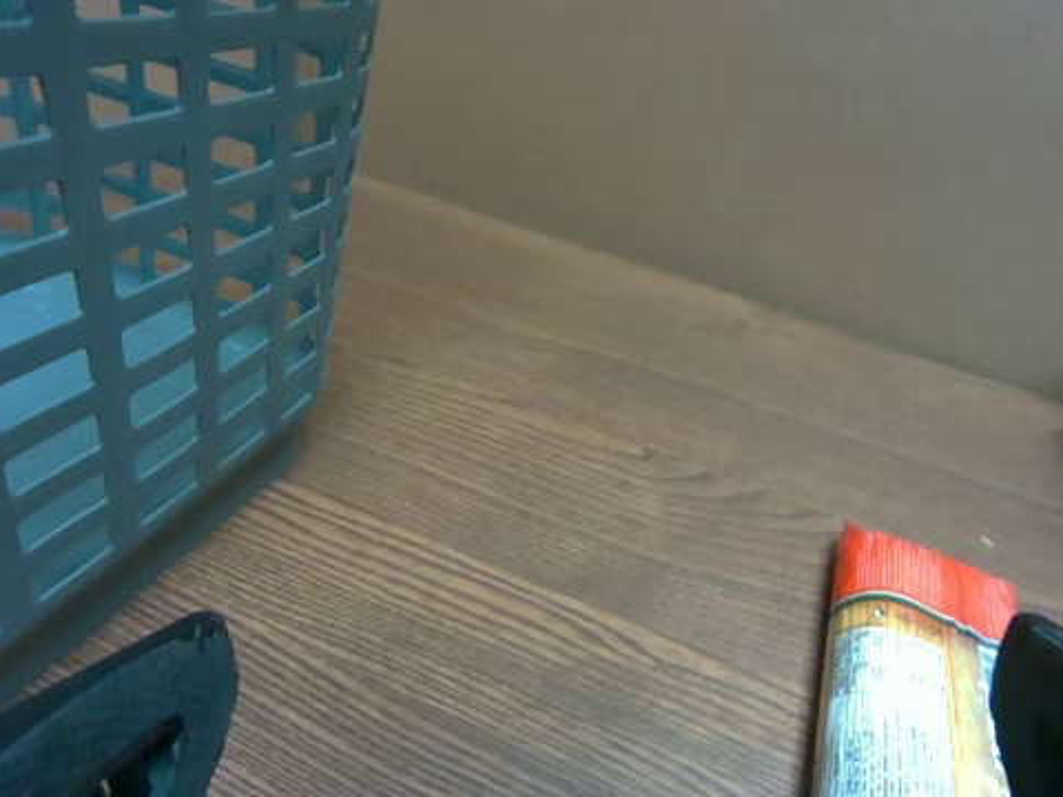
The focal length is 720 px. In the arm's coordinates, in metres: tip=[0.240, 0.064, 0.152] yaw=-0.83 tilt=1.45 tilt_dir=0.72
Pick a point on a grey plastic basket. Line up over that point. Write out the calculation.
Grey plastic basket: pixel (125, 131)
Spot straight below the gripper: below the image
Gap right in the image ≈ -0.120 m
Gap up in the image ≈ 0.115 m
Image right, in the arm's axes = (cos(yaw), sin(yaw)) = (cos(-0.83), sin(-0.83)) = (0.675, -0.738)
Image up, in the arm's axes = (-sin(yaw), cos(yaw)) = (0.738, 0.675)
Move = gap right × image right + gap up × image up = -0.120 × (0.675, -0.738) + 0.115 × (0.738, 0.675) = (0.004, 0.166) m
Goal = tip + move = (0.240, 0.064) + (0.004, 0.166) = (0.244, 0.230) m
Length of the move = √(0.004² + 0.166²) = 0.166 m
Lined up already (within 0.02 m)? 0.166 ≥ 0.02, so no
